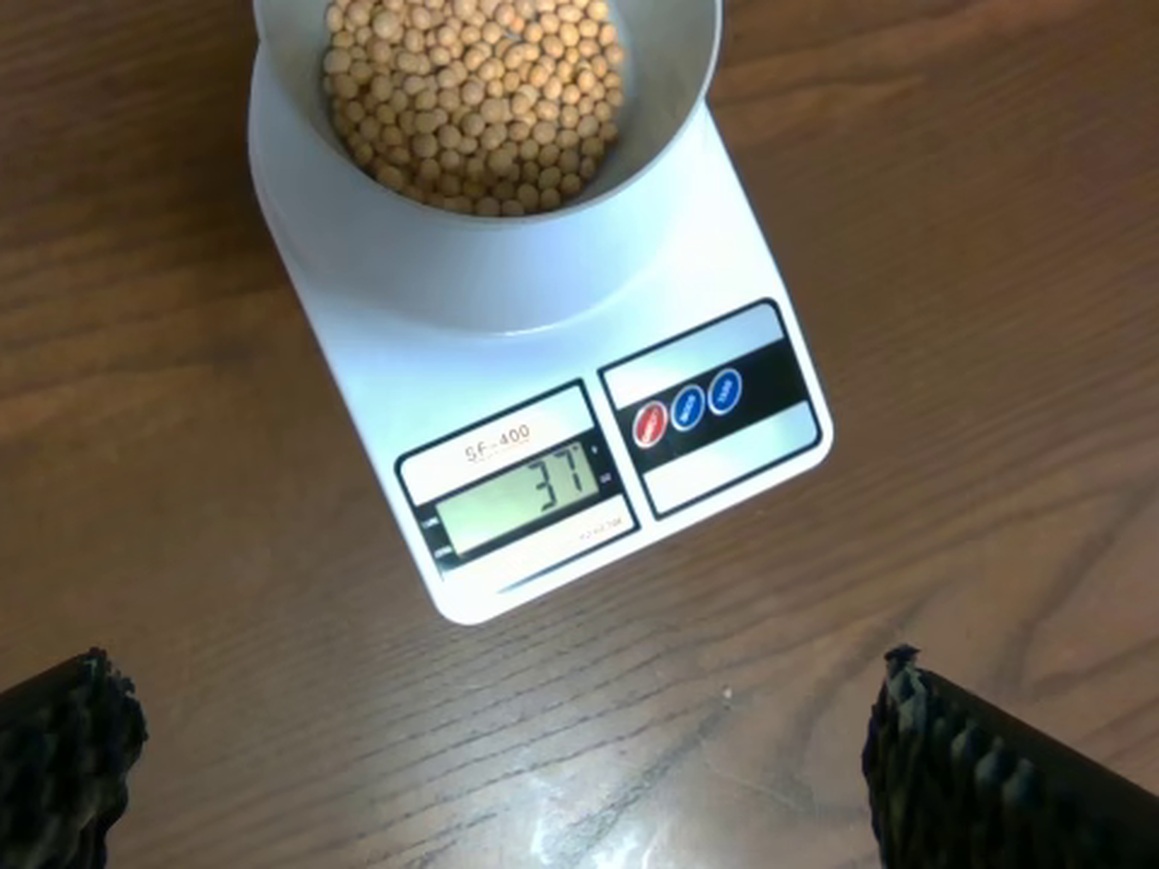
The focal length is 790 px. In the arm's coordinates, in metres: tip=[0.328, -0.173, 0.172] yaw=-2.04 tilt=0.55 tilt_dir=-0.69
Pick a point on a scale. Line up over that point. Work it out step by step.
Scale: at (699, 339)
Spot straight below the gripper: (439, 578)
Offset right in the picture ~ 0.086 m
Offset up in the picture ~ 0.080 m
Picture right, in the arm's axes = (cos(yaw), sin(yaw)) = (cos(-2.04), sin(-2.04)) = (-0.452, -0.892)
Picture up, in the arm's axes = (-sin(yaw), cos(yaw)) = (0.892, -0.452)
Move = offset right * picture right + offset up * picture up = 0.086 * (-0.452, -0.892) + 0.080 * (0.892, -0.452) = (0.032, -0.113) m
New position = tip + move = (0.328, -0.173) + (0.032, -0.113) = (0.360, -0.286) m
Distance to move = sqrt(0.032**2 + (-0.113)**2) = 0.117 m
Lined up before moving (within 0.02 m)? 0.117 >= 0.02, so no
